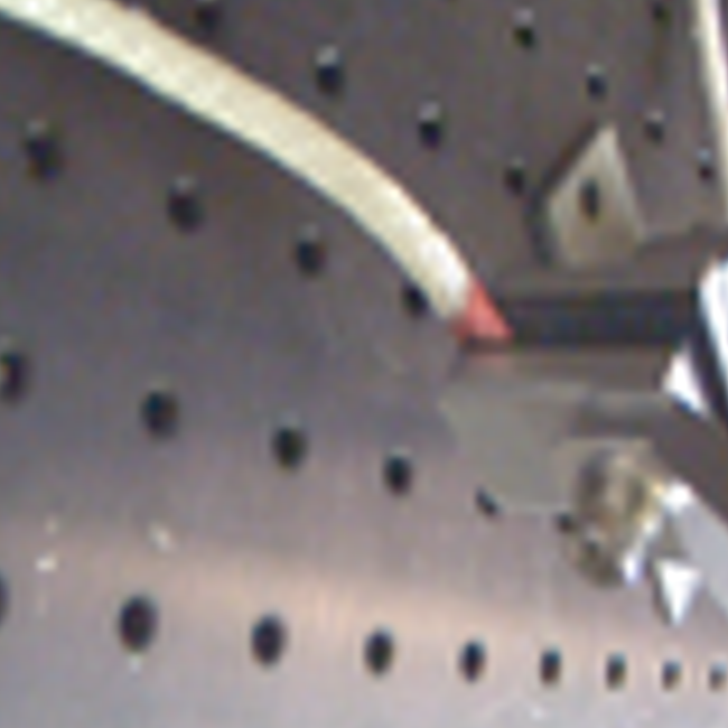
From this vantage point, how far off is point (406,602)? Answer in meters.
Around 0.177 meters.
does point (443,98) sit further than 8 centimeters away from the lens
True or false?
true
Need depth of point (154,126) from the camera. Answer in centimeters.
14.6 centimeters from the camera.
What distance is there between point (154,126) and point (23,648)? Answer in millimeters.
Around 62 millimeters, point to point.
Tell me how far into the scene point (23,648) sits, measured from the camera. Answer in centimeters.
About 13.1 centimeters from the camera.
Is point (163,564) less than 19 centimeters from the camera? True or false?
true
